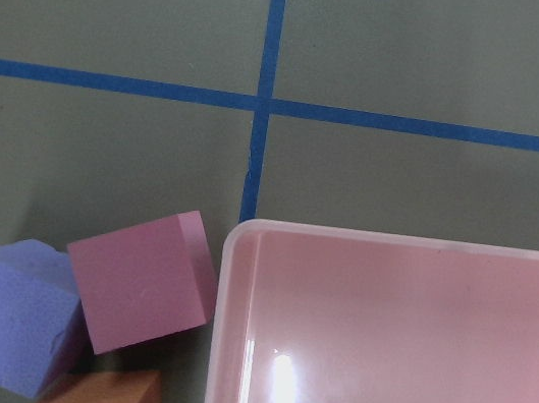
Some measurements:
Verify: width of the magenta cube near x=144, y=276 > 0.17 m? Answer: No
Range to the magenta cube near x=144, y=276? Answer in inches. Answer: 9.7
